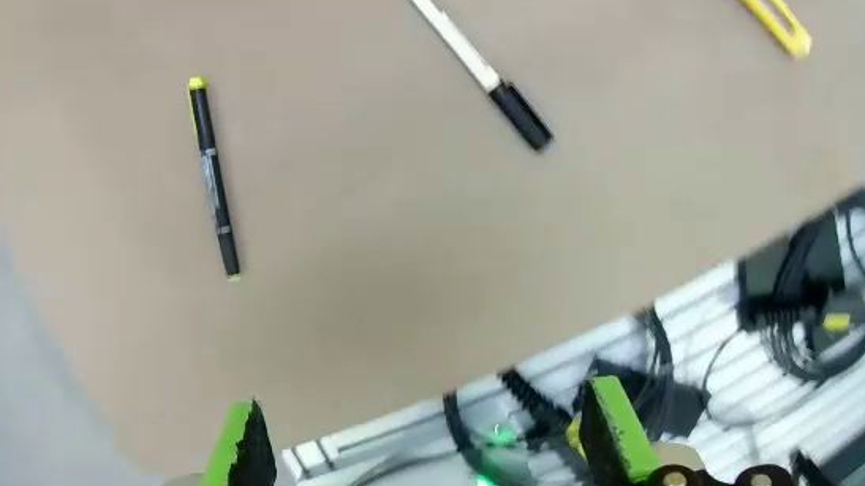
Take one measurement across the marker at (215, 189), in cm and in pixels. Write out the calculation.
Physical size ≈ 13.7 cm
Endpoints: (194, 77), (232, 280)
Apparent size = √((232 − 194)² + (280 − 77)²) = 207 px
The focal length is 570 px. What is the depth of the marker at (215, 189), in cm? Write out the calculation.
Depth = focal length × physical size / apparent size = 570 × 13.7 / 207 = 37.7 cm
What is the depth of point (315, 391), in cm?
39.9
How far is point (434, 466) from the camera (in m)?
0.552
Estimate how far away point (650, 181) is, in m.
0.357
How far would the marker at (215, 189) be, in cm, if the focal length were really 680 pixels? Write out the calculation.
Depth = focal length × physical size / apparent size = 680 × 13.7 / 207 = 45.0 cm
